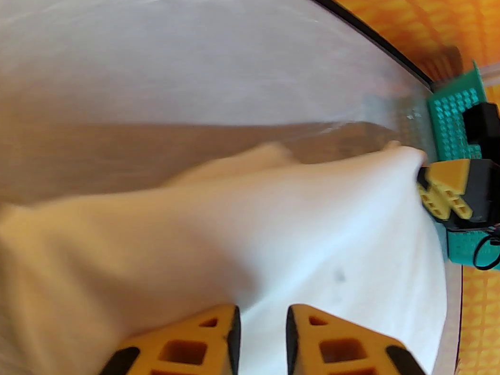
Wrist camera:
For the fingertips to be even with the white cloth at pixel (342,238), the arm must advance 51 mm.
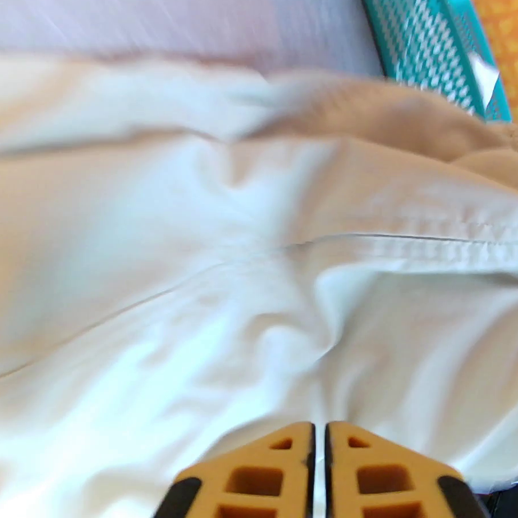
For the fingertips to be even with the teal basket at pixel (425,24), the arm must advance 332 mm.
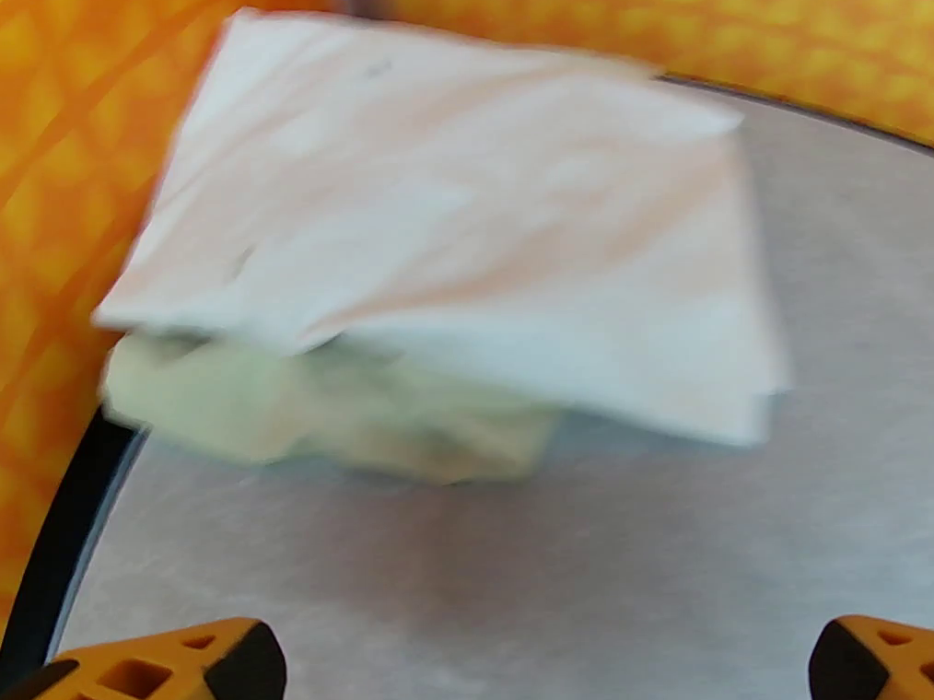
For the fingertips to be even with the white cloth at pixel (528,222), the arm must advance 213 mm.
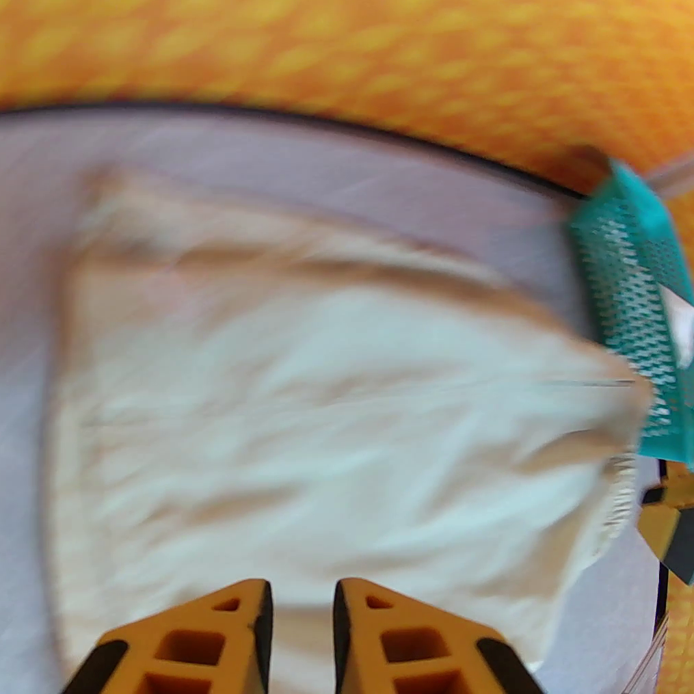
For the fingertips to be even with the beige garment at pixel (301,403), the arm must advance 139 mm.
